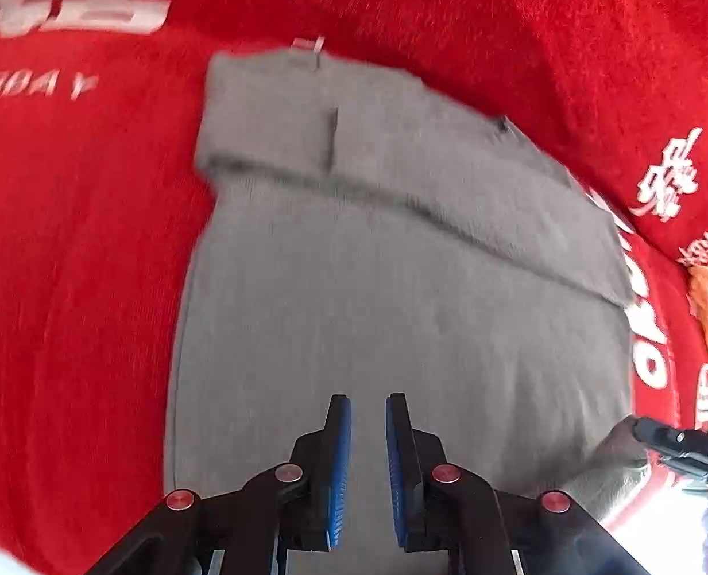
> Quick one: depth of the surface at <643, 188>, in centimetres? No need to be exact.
about 43 cm
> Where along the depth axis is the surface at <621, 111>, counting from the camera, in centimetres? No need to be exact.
about 33 cm
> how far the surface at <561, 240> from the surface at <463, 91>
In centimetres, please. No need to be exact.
about 21 cm
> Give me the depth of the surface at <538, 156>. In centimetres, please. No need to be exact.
about 39 cm
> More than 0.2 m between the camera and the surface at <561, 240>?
yes
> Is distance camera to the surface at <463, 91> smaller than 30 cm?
no
